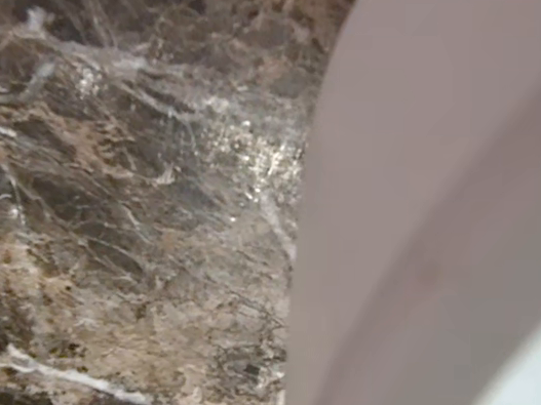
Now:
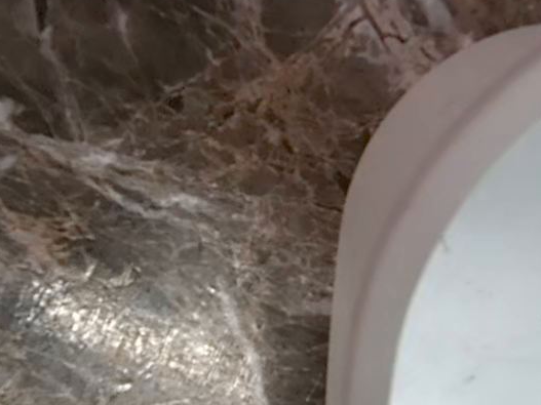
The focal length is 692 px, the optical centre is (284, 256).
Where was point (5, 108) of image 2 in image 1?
[38, 17]
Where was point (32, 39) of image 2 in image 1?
out of view
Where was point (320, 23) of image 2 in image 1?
out of view
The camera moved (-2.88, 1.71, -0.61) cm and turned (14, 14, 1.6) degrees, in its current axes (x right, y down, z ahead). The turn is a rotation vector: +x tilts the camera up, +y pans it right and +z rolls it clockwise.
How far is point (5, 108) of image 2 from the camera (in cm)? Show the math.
Match in image 1: (38, 17)
Lens distortion: small, but non-square pixels can throw off triangulation
Depth ≈ 13.5 cm
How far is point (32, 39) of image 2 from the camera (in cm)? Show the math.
Match in image 1: out of view, so can't triangulate
Depth ≈ 13.2 cm
